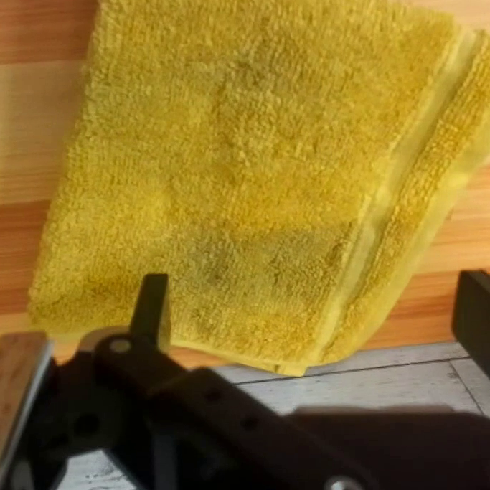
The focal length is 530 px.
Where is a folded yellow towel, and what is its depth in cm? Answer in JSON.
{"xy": [258, 154], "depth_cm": 21.3}
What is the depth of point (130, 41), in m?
0.185
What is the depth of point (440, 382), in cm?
27.3
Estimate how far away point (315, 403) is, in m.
0.273
